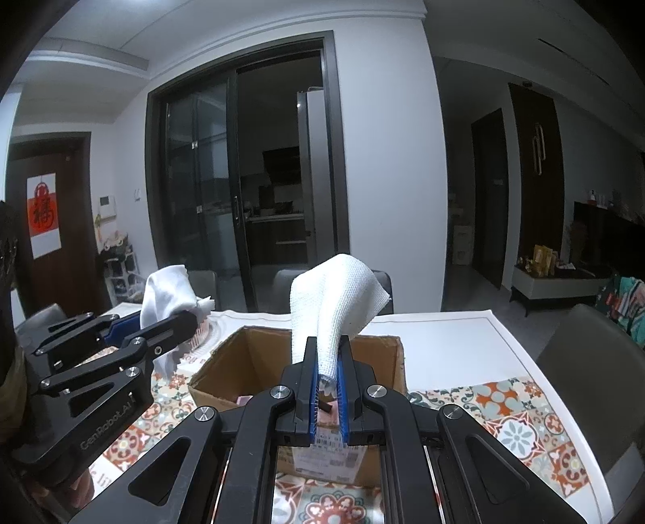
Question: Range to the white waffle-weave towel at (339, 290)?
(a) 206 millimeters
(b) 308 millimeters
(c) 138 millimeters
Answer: (c) 138 millimeters

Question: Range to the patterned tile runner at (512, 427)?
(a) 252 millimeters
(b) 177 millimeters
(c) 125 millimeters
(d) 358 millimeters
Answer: (a) 252 millimeters

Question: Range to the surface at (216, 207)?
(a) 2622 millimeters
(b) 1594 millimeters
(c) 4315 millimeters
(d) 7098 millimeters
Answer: (b) 1594 millimeters

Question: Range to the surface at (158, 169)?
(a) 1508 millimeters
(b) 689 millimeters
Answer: (a) 1508 millimeters

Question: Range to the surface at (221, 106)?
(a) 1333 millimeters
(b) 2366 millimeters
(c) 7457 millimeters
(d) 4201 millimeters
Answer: (a) 1333 millimeters

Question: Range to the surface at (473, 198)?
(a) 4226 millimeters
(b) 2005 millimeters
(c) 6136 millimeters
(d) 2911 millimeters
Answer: (d) 2911 millimeters

